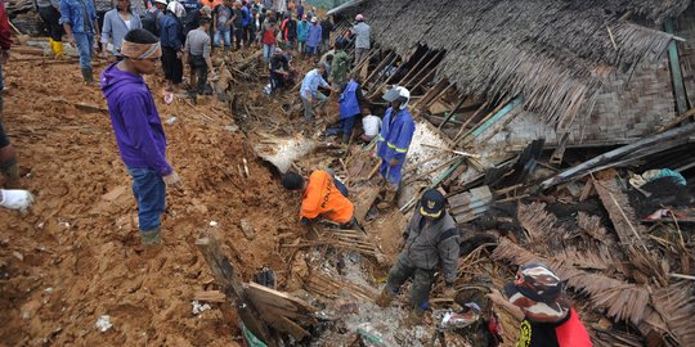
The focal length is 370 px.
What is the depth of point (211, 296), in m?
3.09
